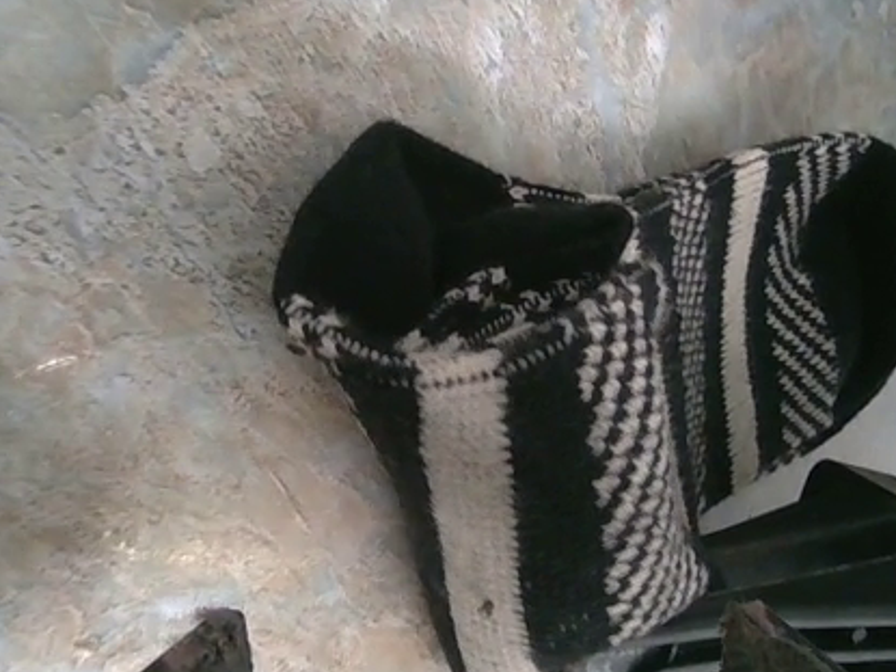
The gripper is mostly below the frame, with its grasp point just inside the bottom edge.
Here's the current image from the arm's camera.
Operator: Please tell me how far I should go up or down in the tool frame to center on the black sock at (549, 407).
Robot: 0.025 m up
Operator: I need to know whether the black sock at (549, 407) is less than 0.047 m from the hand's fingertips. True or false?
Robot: true
